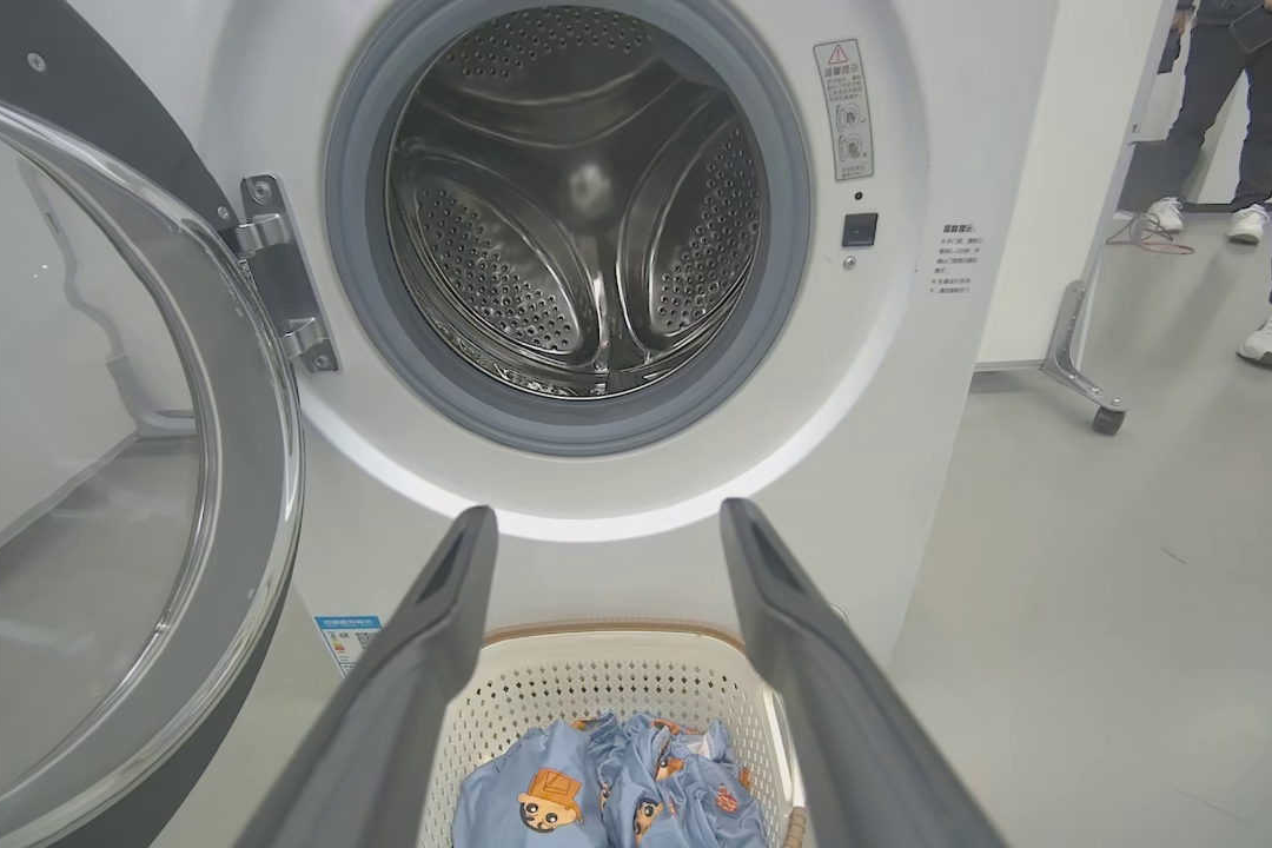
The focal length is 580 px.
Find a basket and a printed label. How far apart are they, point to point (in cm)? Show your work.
Basket: at (670, 673), depth ≈ 54.8 cm
Printed label: at (837, 57), depth ≈ 34.0 cm
Gap across the image ≈ 45.2 cm
Depth gap = 54.8 − 34.0 = 20.8 cm
Total distance = √(gap across the image² + depth gap²) = √(45.2² + 20.8²) = 49.8 cm
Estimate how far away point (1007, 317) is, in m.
1.066
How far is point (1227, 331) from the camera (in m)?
1.350
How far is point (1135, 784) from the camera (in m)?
0.502
